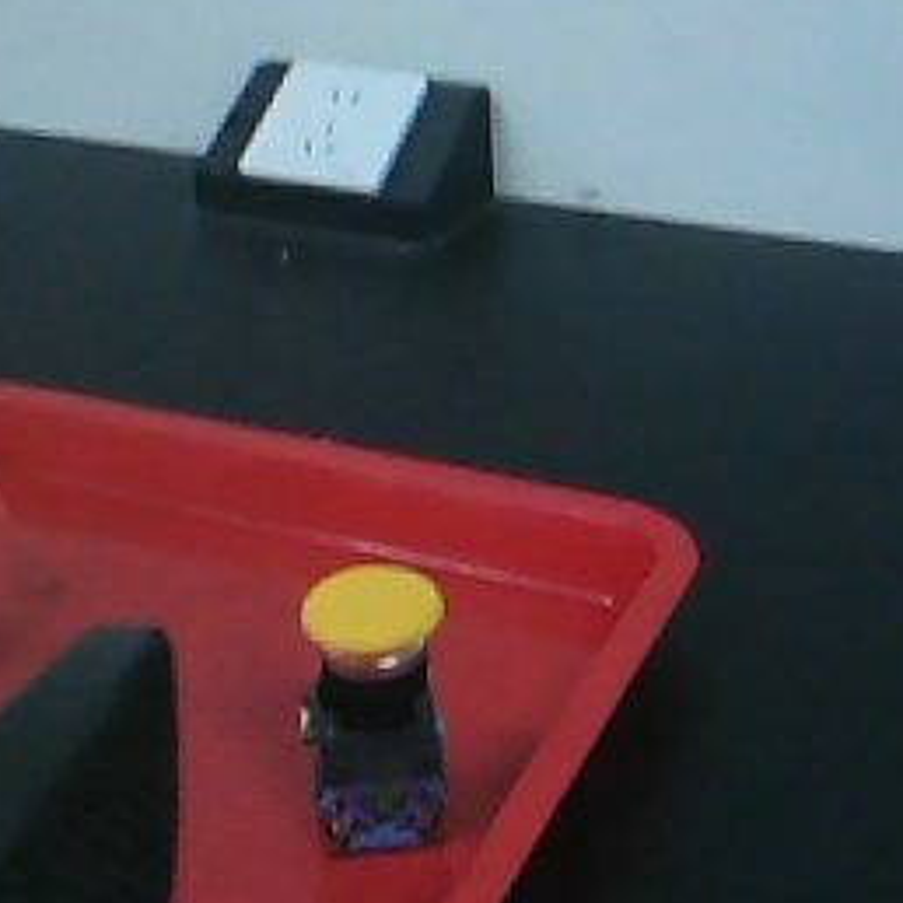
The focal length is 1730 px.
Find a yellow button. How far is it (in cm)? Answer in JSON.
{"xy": [372, 607], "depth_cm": 47.3}
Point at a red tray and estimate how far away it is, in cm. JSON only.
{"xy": [47, 512], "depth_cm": 67.1}
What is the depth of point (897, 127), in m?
0.910
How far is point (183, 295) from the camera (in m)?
0.872
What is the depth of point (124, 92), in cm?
108.5
